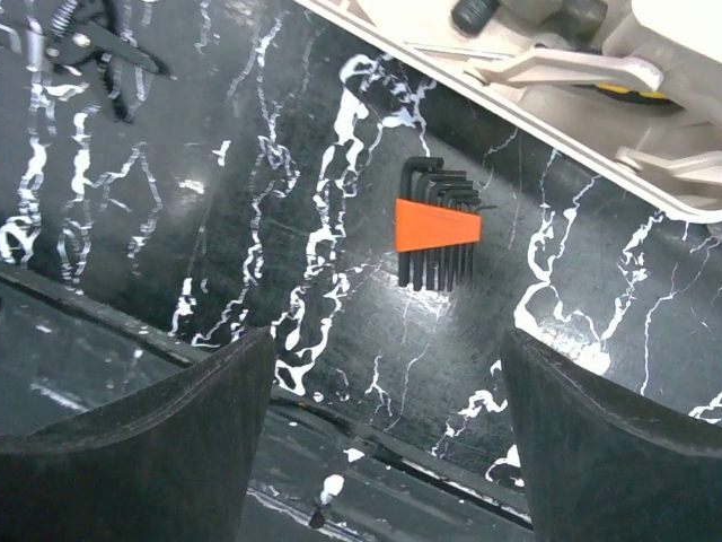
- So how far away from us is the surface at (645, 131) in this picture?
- 9.8 inches.
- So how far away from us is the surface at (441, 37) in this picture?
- 10.6 inches.
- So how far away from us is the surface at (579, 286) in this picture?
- 11.0 inches.
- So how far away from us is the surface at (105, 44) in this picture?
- 12.2 inches.
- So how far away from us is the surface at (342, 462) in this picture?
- 13.3 inches.
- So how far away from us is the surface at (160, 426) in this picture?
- 3.1 inches.
